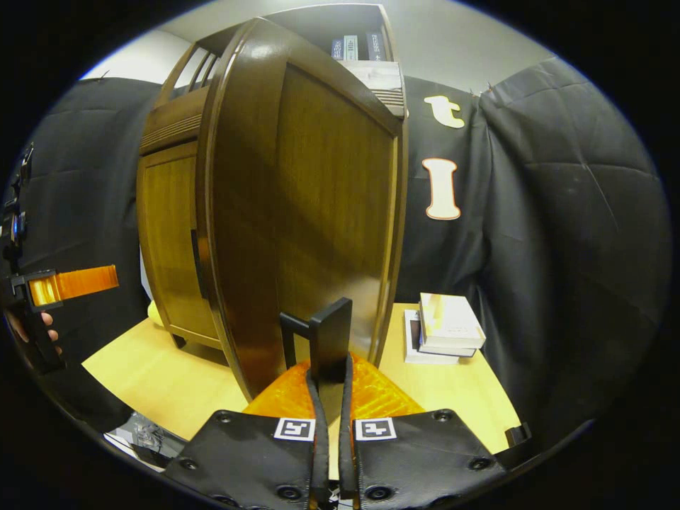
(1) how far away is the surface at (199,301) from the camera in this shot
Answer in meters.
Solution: The camera is 0.402 m from the surface at (199,301).
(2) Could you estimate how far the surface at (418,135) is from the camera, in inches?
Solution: Depth: 33.5 in.
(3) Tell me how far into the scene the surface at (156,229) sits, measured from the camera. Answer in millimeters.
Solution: I'd say 355 mm.
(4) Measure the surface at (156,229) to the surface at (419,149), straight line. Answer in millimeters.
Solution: 1007 mm or so.
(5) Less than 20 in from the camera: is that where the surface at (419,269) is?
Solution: No.
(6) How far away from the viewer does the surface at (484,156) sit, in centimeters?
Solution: 81.8 cm from the camera.
